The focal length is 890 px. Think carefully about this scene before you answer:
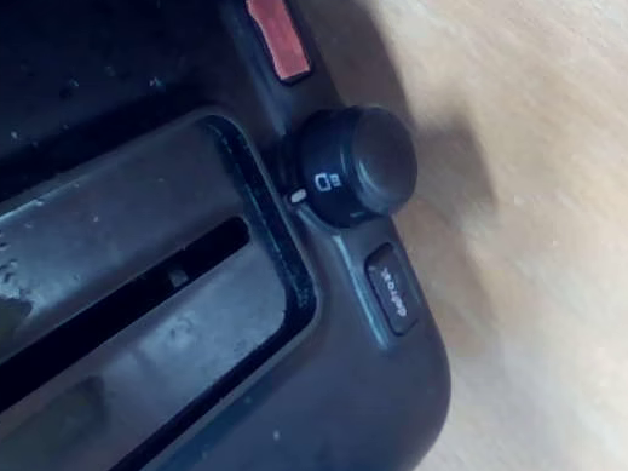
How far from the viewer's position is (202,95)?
25.5 cm

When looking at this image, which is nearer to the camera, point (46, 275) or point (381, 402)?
point (46, 275)

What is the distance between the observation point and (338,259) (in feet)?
0.928

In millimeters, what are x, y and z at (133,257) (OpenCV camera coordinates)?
(-44, 5, 229)

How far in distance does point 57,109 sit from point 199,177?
0.042m

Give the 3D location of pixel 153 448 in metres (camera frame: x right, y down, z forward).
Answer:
(-0.039, 0.052, 0.224)

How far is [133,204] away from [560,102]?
0.150 m

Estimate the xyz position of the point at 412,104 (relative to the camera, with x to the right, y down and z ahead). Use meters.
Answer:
(0.036, -0.049, 0.335)

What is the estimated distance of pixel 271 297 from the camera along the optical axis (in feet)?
0.858

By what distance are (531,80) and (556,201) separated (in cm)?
4.5

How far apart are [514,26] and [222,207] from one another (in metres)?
0.121

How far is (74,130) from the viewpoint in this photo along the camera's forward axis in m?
0.223

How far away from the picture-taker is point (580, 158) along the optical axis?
303 millimetres

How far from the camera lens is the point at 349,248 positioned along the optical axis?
287 mm

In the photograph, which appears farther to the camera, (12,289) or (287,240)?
(287,240)

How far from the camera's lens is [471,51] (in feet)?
1.023

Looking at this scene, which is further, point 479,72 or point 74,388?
point 479,72

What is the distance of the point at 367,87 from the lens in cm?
34.5

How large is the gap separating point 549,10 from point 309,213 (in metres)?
0.104

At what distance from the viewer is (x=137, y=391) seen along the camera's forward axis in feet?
0.735
